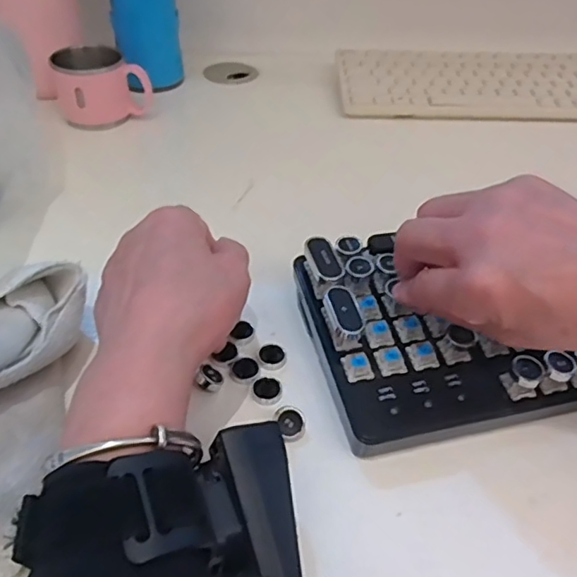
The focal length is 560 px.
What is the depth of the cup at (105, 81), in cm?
53.3
